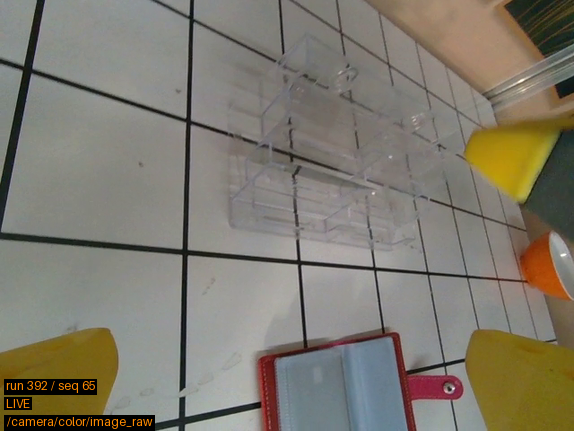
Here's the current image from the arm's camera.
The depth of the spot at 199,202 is 0.252 m.
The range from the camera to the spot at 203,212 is 0.252 m.
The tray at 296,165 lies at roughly 0.320 m from the camera.
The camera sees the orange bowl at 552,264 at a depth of 0.554 m.
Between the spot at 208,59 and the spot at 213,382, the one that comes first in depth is the spot at 213,382.
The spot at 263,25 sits 0.352 m from the camera.
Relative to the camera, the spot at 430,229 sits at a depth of 0.447 m.
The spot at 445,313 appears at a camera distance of 0.414 m.
